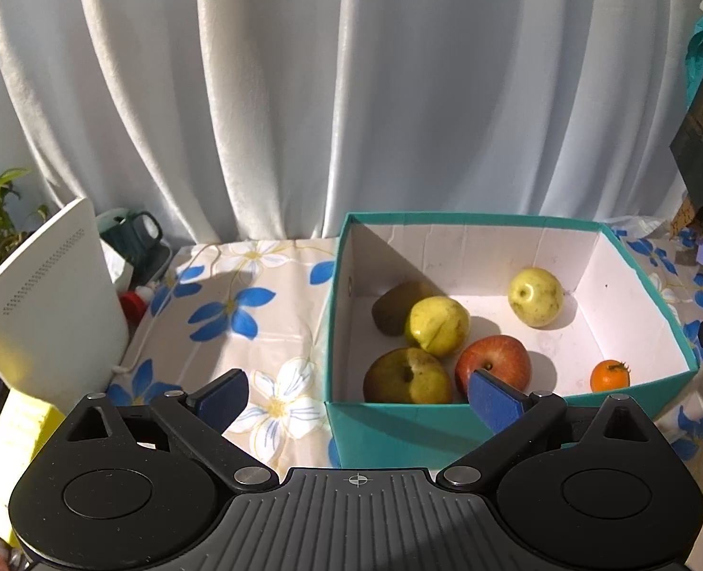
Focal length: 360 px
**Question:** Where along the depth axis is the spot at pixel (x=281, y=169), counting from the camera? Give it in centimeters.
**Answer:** 42.4

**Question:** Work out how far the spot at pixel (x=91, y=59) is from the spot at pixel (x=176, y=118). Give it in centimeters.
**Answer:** 15.9

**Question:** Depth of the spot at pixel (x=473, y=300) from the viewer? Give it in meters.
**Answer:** 0.391

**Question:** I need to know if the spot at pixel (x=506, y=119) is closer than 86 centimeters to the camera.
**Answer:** Yes

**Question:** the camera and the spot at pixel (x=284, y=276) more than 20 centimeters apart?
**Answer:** Yes

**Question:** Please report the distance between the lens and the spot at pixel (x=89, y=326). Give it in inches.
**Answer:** 11.9

